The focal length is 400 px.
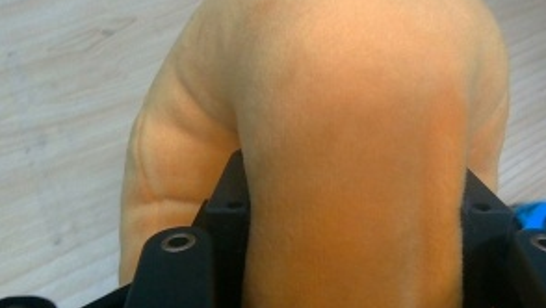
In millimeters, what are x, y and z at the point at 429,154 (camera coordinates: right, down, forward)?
(30, 0, 75)

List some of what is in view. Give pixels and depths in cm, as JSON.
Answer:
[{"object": "orange plush toy", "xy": [327, 127], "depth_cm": 7.4}]

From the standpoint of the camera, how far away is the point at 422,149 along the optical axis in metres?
0.074

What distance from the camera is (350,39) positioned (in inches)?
3.01

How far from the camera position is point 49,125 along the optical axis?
0.252 meters

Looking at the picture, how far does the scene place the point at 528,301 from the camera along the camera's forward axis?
0.192ft

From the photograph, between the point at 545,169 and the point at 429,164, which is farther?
the point at 545,169

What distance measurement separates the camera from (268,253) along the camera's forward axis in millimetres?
76

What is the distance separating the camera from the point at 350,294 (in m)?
0.070

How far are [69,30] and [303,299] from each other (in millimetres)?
292

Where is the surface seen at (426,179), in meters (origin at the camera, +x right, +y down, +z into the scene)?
(0.029, 0.005, 0.074)

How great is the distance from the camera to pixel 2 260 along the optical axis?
207 millimetres

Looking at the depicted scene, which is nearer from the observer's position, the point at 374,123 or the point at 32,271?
the point at 374,123

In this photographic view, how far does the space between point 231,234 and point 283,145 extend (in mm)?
21

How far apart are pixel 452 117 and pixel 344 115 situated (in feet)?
0.072

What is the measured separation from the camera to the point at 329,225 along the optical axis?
73mm

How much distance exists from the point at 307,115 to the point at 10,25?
0.313m

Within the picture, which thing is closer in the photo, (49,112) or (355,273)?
(355,273)
